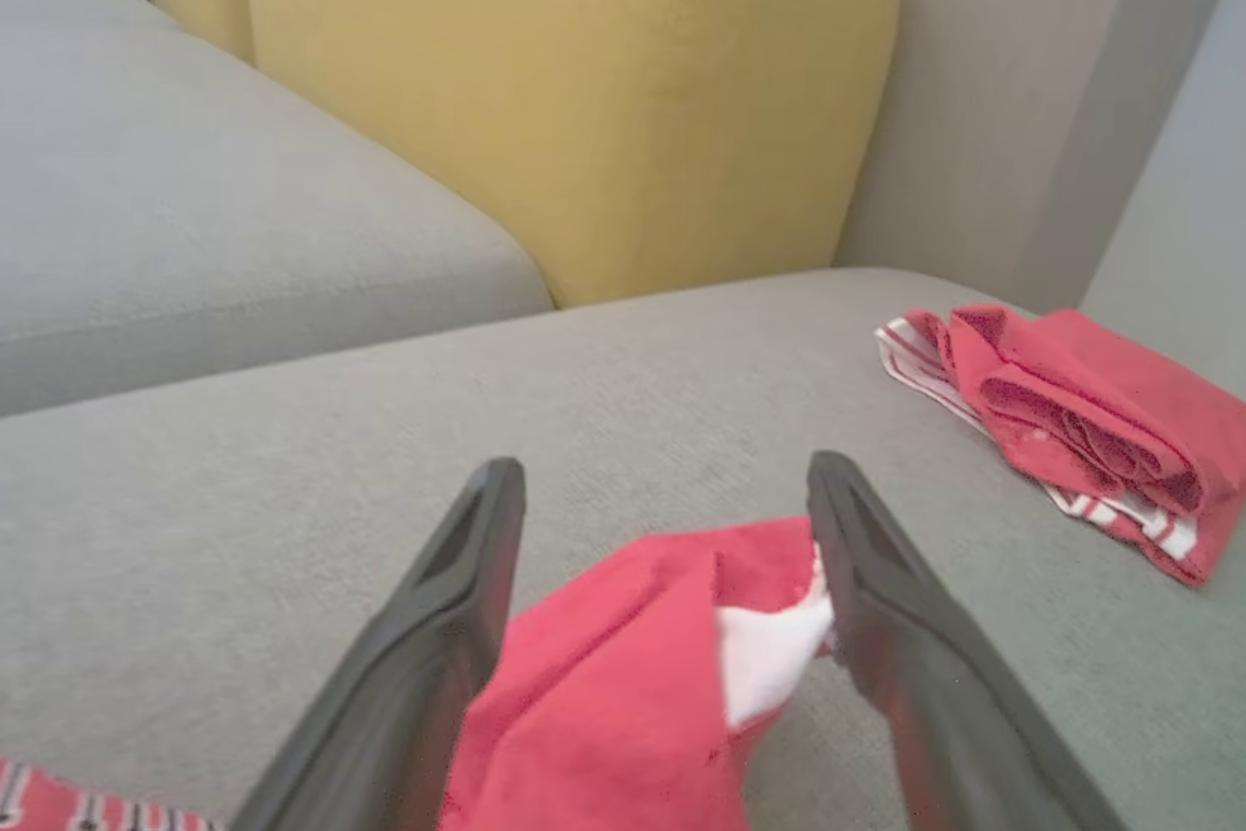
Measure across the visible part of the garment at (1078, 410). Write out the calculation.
True span ≈ 19.1 cm
Endpoints: (912, 311), (1242, 509)
Span in pixels = √((1242 − 912)² + (509 − 311)²) = 385 px
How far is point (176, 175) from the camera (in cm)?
56.5
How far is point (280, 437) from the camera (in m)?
0.295
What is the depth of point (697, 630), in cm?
17.0
